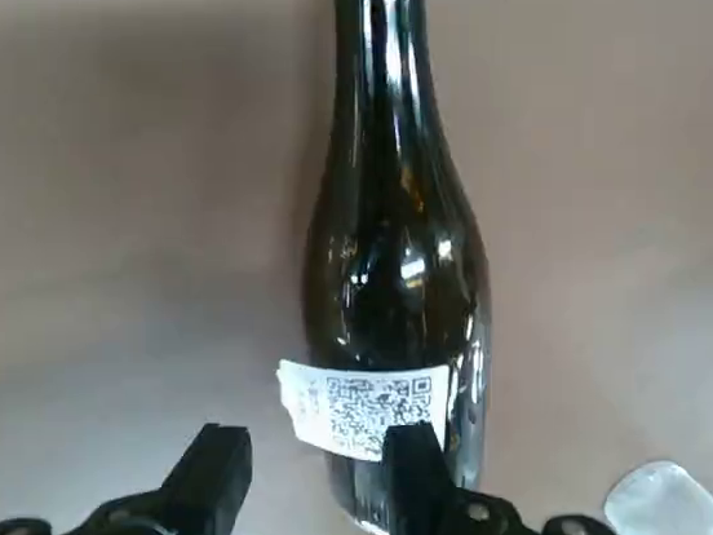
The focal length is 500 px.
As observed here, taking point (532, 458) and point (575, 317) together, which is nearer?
point (575, 317)

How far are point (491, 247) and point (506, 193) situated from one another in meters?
0.032

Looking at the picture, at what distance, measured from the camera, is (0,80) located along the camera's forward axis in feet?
0.576

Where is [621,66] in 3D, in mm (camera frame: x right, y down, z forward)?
(134, -101, 255)

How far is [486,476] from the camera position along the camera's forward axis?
0.393 meters

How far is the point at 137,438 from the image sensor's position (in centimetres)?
26.6

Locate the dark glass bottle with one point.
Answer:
(394, 255)

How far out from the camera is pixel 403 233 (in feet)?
0.618

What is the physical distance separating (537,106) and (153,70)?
0.581 feet

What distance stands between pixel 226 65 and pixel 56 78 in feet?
0.200

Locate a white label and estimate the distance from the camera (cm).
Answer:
(367, 410), 20.0 cm

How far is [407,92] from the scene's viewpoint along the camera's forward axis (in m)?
0.177

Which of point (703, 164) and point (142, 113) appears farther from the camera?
point (703, 164)

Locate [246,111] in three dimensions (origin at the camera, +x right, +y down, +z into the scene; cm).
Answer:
(-4.5, -6.4, 20.7)

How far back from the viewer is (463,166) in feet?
0.829

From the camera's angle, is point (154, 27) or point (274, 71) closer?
point (154, 27)

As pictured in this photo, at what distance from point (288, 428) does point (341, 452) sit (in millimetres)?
90

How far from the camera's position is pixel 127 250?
21.7 centimetres

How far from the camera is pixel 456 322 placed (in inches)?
7.80
